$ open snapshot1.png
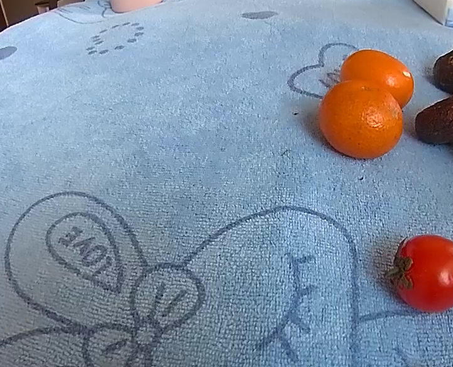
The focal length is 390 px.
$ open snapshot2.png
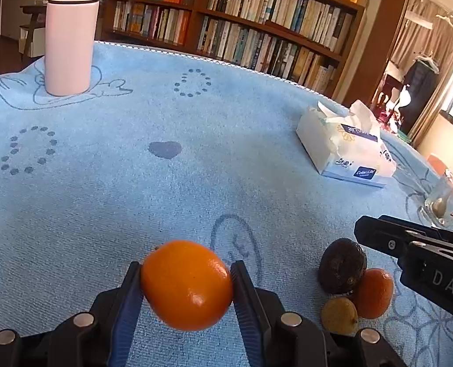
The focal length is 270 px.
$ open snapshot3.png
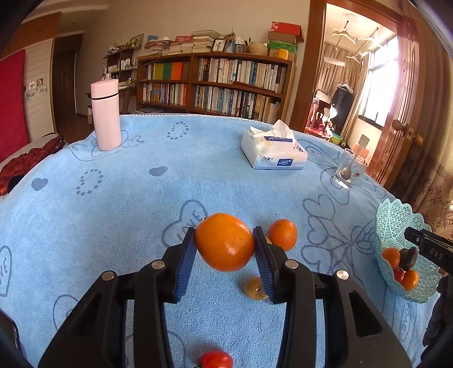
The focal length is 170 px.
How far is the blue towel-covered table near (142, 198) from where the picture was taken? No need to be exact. 23 centimeters
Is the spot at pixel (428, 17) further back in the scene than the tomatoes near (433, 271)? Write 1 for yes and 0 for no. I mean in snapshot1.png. 1
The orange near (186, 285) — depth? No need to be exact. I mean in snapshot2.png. 10 centimeters
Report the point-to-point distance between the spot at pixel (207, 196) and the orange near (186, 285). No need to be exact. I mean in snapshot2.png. 12 centimeters
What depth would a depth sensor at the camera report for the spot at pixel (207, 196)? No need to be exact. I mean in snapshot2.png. 22 centimeters
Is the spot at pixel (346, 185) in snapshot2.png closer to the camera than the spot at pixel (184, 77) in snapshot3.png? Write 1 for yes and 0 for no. 1
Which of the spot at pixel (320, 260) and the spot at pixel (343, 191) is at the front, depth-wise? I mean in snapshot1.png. The spot at pixel (320, 260)
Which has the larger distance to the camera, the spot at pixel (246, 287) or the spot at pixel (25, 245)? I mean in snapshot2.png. The spot at pixel (25, 245)
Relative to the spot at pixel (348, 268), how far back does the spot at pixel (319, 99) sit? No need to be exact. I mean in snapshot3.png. 225 centimeters
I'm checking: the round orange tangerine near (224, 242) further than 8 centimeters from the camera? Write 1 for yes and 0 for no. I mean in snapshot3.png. 1
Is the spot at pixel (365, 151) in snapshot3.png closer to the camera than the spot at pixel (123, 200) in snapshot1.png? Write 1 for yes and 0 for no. 0
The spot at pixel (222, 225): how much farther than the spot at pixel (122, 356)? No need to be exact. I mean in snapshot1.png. 4 centimeters
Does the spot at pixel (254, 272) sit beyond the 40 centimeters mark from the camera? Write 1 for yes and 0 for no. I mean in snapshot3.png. 0
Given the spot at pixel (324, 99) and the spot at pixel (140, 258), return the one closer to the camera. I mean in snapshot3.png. The spot at pixel (140, 258)
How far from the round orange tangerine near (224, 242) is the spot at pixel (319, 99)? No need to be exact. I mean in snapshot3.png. 323 centimeters
